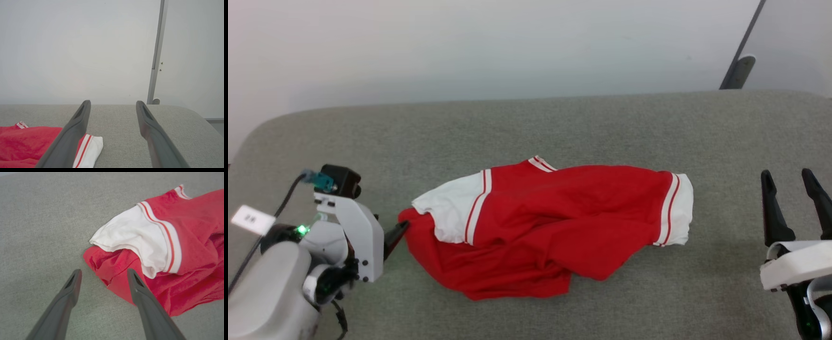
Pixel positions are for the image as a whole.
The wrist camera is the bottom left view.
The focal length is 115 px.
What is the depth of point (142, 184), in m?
0.24
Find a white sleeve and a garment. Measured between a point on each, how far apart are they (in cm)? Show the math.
White sleeve: at (134, 235), depth ≈ 15.7 cm
Garment: at (190, 242), depth ≈ 14.2 cm
Gap in the image plane ≈ 6.9 cm
Depth gap = 15.7 - 14.2 = 1.5 cm
Distance = sqrt(gap in the image plane^2 + depth gap^2) = sqrt(6.9^2 + 1.5^2) = 7.1 cm
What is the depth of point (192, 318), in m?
0.18
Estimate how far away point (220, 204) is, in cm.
16.3
